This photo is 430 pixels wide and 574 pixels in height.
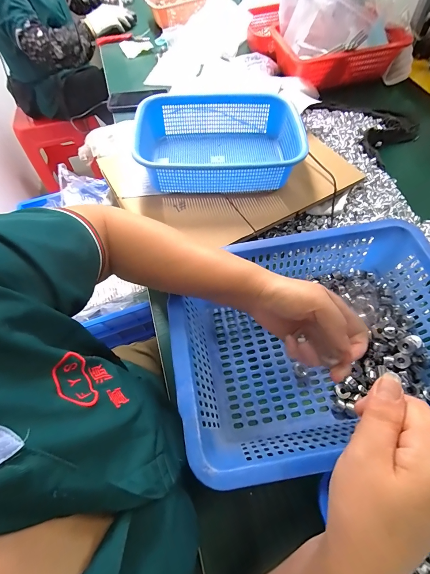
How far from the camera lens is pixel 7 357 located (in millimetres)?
179

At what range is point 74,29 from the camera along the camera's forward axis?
36.12 inches

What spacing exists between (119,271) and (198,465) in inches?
8.98

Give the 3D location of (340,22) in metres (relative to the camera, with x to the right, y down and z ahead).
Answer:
(0.300, -0.633, 0.648)

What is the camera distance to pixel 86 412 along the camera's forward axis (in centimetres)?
19.9

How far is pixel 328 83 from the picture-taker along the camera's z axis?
0.695 metres

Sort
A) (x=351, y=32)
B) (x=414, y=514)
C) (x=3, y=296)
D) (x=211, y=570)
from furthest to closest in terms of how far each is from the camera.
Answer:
1. (x=351, y=32)
2. (x=211, y=570)
3. (x=3, y=296)
4. (x=414, y=514)

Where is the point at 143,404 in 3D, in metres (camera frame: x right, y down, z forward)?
(-0.067, 0.110, 0.253)

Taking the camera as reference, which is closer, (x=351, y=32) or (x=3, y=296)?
(x=3, y=296)

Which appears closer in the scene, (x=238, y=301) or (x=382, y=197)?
(x=238, y=301)

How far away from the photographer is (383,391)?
190 millimetres

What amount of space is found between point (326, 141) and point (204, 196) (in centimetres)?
32.8

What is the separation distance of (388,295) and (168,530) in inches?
15.48

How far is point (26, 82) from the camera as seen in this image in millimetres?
1104

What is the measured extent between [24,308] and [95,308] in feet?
2.301

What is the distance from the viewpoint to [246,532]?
1.041ft

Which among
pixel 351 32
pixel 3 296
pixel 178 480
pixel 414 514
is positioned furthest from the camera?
pixel 351 32

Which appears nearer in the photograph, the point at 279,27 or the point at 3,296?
the point at 3,296

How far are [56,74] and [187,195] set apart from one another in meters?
1.040

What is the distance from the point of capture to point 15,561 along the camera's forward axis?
13.5cm

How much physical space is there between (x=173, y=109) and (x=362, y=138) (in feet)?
1.364

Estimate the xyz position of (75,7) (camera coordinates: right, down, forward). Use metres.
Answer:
(-0.550, -1.103, 1.068)

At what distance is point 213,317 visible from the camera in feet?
1.477
